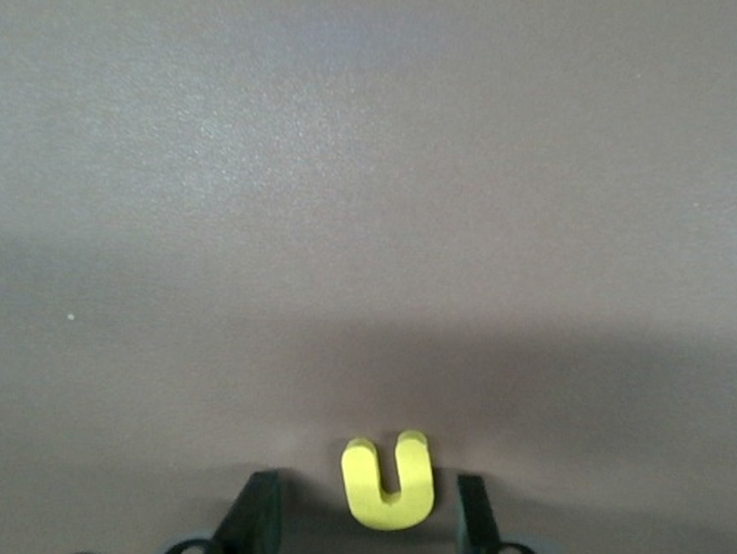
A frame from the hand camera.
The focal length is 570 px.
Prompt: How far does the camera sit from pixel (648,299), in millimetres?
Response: 151 millimetres

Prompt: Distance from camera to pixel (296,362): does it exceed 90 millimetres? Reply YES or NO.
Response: YES

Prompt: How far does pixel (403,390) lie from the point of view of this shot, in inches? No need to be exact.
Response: 6 inches

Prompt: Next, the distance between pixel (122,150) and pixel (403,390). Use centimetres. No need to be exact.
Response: 10 centimetres

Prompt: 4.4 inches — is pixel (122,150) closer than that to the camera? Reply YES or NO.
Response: NO

